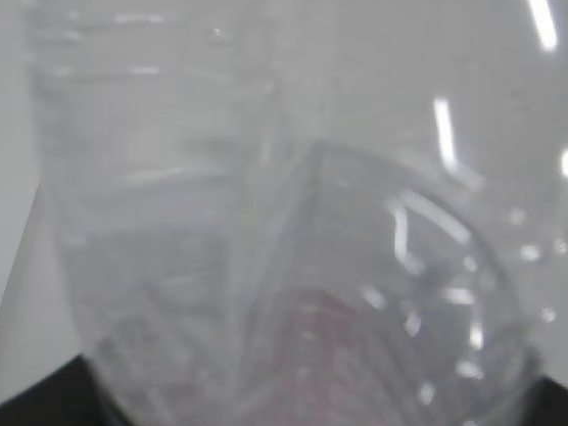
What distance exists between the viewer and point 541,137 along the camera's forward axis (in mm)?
366

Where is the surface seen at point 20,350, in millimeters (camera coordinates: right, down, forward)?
(-198, 103, 389)

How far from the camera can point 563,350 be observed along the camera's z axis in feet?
1.03

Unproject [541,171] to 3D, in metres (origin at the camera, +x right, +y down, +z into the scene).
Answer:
(0.186, -0.030, 0.359)

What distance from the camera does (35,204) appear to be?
0.40 m

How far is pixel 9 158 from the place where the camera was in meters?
0.36

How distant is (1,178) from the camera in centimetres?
35.7

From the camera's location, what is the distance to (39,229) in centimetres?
40.1

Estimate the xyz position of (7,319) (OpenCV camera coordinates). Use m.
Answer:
(-0.200, 0.077, 0.373)

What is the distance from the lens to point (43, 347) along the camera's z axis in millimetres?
410

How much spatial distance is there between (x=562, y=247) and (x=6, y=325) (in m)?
0.39

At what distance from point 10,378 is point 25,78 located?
0.724 ft

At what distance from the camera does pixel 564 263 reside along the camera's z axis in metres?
0.34

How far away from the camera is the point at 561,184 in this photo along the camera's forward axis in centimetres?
35.7
